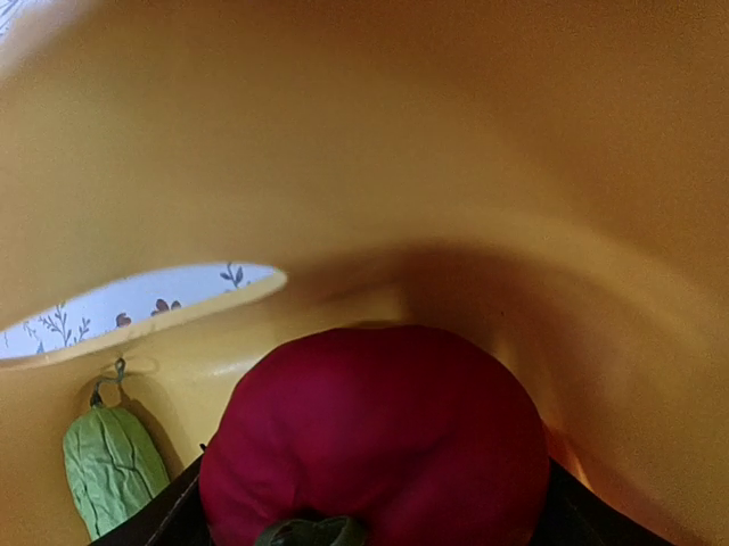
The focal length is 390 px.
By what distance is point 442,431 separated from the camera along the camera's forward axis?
0.206 ft

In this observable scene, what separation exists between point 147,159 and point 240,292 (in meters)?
0.068

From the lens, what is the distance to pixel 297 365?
2.86 inches

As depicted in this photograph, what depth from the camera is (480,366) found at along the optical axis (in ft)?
0.240

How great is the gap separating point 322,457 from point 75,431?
120 millimetres

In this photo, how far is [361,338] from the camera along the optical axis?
0.076 metres

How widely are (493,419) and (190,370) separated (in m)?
0.114

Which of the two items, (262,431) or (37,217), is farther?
(37,217)

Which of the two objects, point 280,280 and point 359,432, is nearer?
point 359,432

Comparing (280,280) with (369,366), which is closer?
(369,366)

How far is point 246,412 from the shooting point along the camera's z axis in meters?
0.071

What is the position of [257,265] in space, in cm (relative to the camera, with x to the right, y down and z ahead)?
(-3.7, -0.2, 13.0)

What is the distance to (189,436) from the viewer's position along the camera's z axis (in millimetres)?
132

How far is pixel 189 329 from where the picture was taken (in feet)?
0.440

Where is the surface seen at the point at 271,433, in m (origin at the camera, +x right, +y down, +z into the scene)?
(-0.018, 0.030, 0.066)

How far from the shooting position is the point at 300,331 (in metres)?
0.126

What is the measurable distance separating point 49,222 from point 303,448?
0.564 ft

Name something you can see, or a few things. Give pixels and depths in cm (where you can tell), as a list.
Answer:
- yellow tub [457, 138]
- round red fruit [375, 432]: 6.2 cm
